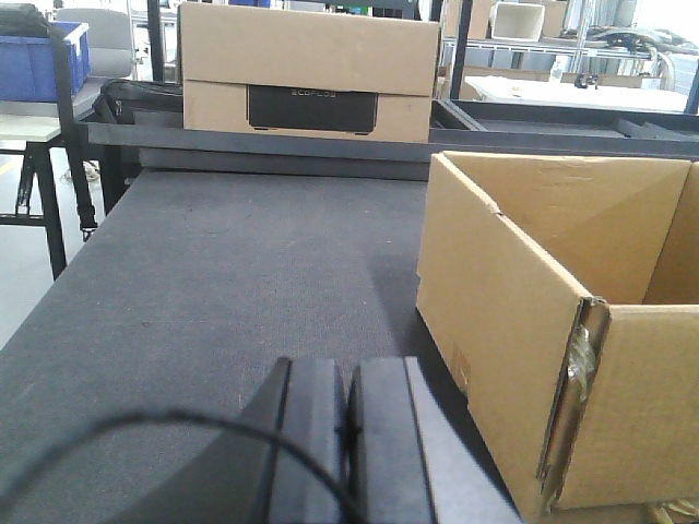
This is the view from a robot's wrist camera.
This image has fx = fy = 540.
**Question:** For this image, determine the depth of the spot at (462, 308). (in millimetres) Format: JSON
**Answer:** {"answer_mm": 494}

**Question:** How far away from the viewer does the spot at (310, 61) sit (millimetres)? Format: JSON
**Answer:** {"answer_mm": 994}

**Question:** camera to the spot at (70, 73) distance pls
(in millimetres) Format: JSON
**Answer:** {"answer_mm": 1398}

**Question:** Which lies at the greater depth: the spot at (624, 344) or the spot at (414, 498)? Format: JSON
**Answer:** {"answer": "spot at (624, 344)"}

